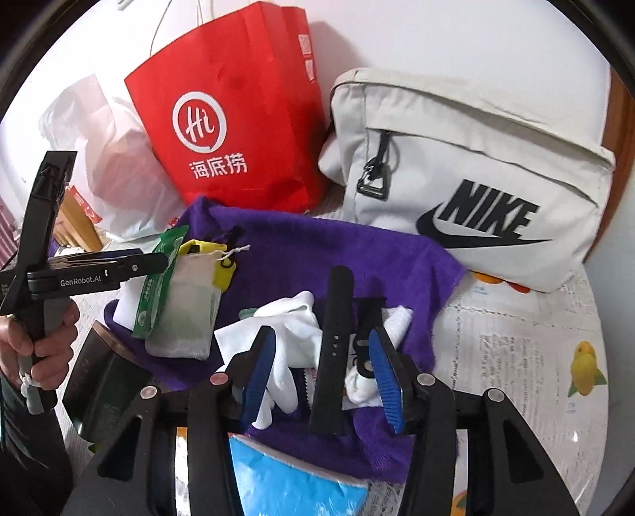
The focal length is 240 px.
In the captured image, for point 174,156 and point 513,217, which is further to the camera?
point 174,156

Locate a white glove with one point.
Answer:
[286, 330]

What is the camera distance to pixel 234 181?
0.286 metres

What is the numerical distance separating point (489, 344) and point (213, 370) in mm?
255

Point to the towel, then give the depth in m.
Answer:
(318, 246), 0.267 m

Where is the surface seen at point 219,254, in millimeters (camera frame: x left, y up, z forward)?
(102, 15, 224)

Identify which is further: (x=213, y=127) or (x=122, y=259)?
(x=213, y=127)

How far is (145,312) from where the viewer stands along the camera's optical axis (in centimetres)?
19.6

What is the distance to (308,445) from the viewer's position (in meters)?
0.133

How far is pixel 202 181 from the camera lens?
0.298m

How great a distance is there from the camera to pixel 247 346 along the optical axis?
14.6 cm

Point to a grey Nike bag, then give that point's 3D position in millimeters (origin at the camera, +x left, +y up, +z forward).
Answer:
(468, 175), at (-121, 79, 166)

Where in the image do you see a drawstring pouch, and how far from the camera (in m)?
[187,310], 0.194 m

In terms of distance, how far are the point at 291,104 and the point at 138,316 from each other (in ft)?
0.889

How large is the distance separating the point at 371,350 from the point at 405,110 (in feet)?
0.622

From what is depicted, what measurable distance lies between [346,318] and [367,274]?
71mm

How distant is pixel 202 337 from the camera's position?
18.6 centimetres

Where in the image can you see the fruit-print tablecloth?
(516, 357)

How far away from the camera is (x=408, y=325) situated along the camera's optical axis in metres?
0.181

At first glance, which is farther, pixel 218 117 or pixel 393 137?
pixel 218 117

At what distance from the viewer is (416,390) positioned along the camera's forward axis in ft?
0.236

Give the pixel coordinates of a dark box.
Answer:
(103, 381)

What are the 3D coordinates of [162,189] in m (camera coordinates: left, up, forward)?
(0.269, 0.134, 0.329)
